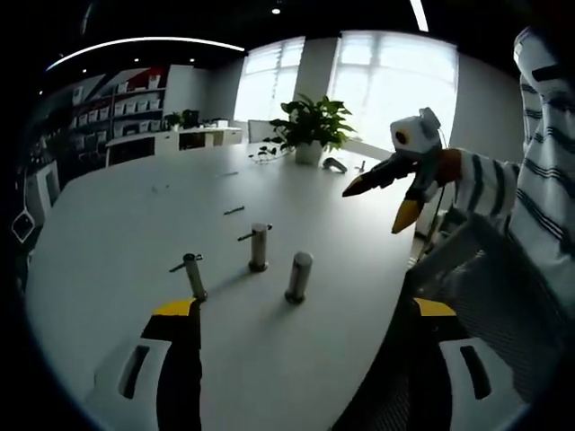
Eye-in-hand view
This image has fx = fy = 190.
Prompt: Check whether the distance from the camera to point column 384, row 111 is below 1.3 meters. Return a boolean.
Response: false

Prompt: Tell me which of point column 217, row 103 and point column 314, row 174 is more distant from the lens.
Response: point column 217, row 103

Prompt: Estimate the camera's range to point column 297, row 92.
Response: approximately 2.54 meters

